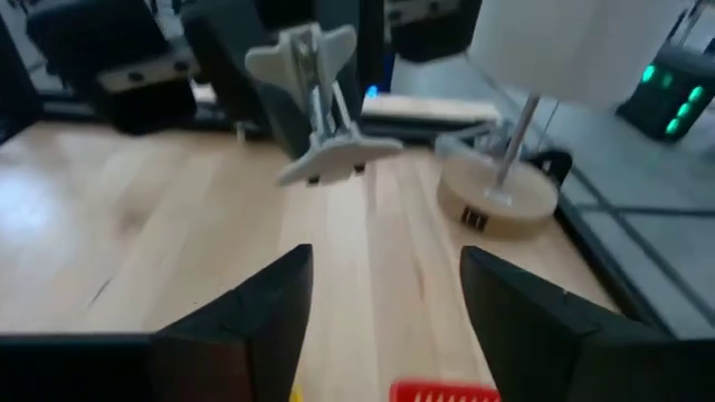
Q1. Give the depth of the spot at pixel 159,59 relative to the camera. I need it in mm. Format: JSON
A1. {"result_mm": 156}

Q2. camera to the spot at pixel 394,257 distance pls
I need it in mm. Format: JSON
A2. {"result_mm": 378}

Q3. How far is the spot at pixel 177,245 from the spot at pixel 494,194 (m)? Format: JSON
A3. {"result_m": 0.353}

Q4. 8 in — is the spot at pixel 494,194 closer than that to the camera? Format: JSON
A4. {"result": false}

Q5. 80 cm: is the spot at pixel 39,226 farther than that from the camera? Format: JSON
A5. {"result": false}

